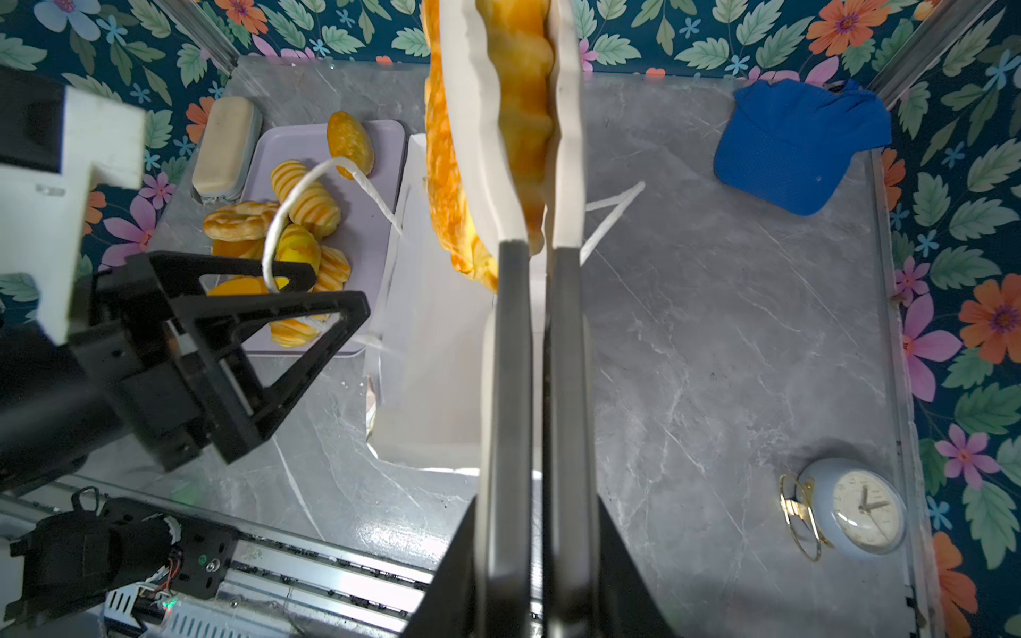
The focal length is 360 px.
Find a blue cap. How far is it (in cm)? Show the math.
Pixel: (795, 134)
Endpoints: (784, 208), (822, 88)
Span in the image = sqrt((822 - 784)^2 + (208 - 88)^2) = 126 px
Actual span ≈ 16.2 cm
Depth = focal length * actual span / span in the image = 360 * 16.2 / 126 = 46.3 cm
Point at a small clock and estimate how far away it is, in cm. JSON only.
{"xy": [852, 510], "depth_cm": 35.8}
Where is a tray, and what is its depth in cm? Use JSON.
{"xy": [359, 237], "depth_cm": 55.9}
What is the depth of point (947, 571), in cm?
39.7
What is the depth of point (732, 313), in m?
0.470
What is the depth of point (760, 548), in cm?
39.4
